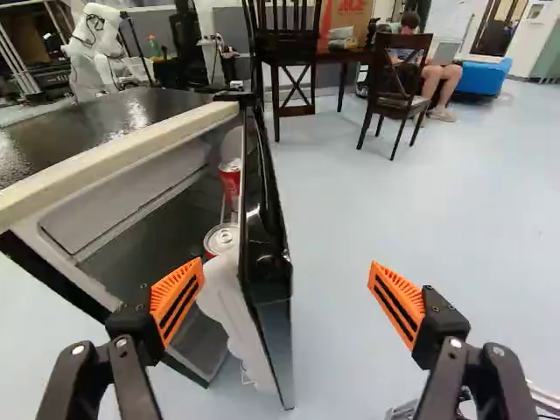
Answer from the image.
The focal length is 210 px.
Operator: Between the spot at column 153, row 103 and the spot at column 312, row 158, what's closest to the camera? Tell me briefly.
Robot: The spot at column 153, row 103, I think.
Operator: need distance the dark wooden chair @ column 398, row 83 to the spot at column 480, row 190
Tell me briefly.
Robot: I get 1.0 m.
Operator: Give the depth of the dark wooden chair @ column 398, row 83 relative to the camera. Tell me briefly.
Robot: Maybe 1.6 m.
Operator: How much extra depth does the spot at column 462, row 125 have over the spot at column 480, row 190? Tell me briefly.
Robot: Something like 1.0 m.
Operator: Tell me the distance from the viewpoint to the spot at column 109, row 51. Tell me briefly.
Robot: I'd say 1.8 m.
